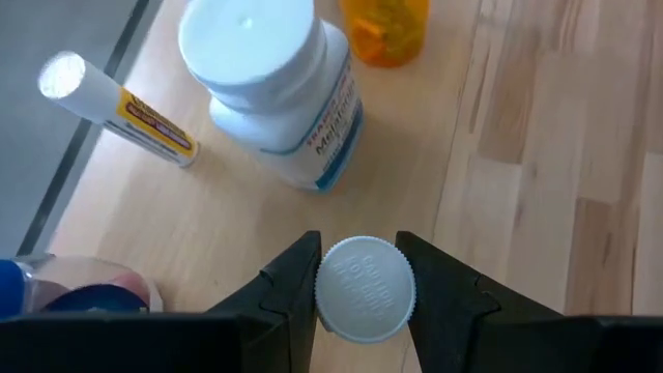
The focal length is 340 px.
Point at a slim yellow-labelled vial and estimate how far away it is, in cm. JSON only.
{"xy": [123, 104], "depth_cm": 13.4}
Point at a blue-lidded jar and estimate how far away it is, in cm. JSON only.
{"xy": [62, 295], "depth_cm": 10.9}
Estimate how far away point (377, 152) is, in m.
0.16
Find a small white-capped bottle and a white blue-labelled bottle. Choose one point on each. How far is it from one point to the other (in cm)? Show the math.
Small white-capped bottle: pixel (364, 288), depth ~ 8.4 cm
White blue-labelled bottle: pixel (276, 93), depth ~ 9.4 cm
Offset in the image plane ~ 5.7 cm
Depth offset = 9.4 - 8.4 = 1.0 cm
Straight-line distance = sqrt(offset in the image plane**2 + depth offset**2) = sqrt(5.7**2 + 1.0**2) = 5.8 cm
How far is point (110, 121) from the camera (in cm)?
13.2
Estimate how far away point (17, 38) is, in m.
1.61
